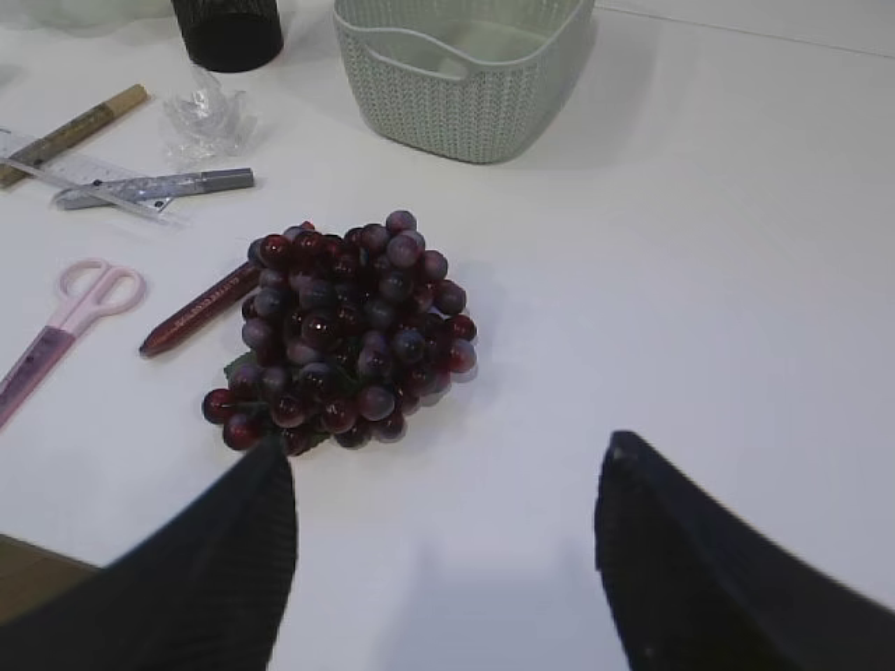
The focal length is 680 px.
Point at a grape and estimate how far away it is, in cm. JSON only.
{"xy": [341, 336], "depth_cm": 34.3}
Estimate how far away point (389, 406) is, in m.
0.331
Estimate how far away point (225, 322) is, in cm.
40.8
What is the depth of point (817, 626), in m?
0.065
